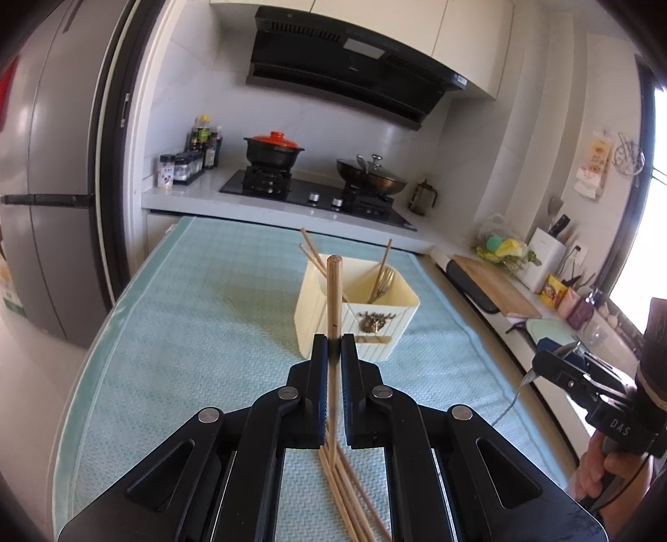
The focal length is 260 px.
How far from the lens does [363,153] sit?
122.8cm

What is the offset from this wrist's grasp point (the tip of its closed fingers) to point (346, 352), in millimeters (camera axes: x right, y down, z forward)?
(7, -3, -26)

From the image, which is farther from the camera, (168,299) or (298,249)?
(298,249)

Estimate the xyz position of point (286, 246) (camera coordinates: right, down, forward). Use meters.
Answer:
(-0.120, -0.079, 0.678)

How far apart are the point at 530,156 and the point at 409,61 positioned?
2.219 ft

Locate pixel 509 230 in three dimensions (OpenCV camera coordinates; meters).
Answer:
(0.776, -0.199, 0.916)

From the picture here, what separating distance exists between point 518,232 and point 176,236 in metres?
1.269

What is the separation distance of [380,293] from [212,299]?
30.2 cm

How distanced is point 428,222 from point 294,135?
2.584ft

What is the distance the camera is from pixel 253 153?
0.861 metres

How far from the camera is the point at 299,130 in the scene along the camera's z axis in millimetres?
1108

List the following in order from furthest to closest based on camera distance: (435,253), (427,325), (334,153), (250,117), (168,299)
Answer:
(334,153)
(250,117)
(435,253)
(427,325)
(168,299)

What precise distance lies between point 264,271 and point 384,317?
0.309 m

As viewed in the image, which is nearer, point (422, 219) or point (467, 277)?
point (467, 277)

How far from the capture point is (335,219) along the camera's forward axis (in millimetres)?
809

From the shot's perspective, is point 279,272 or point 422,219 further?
point 422,219

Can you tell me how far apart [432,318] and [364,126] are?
1036 millimetres

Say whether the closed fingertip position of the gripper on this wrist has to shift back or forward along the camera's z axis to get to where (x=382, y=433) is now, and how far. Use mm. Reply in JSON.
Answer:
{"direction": "back", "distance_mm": 65}

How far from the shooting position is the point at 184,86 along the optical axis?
631 mm

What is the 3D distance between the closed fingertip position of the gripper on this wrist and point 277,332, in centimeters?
30.0

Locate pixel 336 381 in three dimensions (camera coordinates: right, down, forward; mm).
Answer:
(2, 51, 118)

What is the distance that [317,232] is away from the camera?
794mm

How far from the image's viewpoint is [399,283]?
0.426m

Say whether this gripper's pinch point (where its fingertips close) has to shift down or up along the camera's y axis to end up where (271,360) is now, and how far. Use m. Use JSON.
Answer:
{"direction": "down", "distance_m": 0.091}

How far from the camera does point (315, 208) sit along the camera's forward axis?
0.846 m

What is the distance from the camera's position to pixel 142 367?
0.269m

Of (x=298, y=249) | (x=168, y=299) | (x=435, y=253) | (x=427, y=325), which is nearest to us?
(x=168, y=299)
